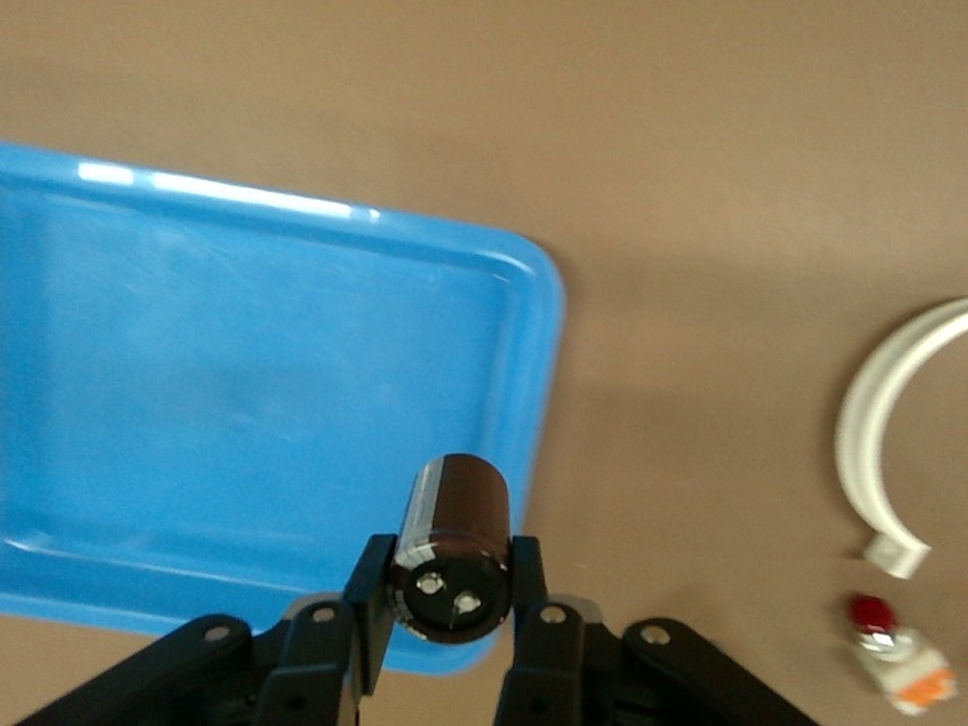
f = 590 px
If the robot picked up the blue tray located at (229, 380), it would carry it to the capacitor by moving it to the right in the frame.
Judged by distance to the camera, the blue tray located at (229, 380) versus the capacitor is farther.
The vertical direction in the picture that takes the capacitor to the blue tray located at (229, 380) is up.
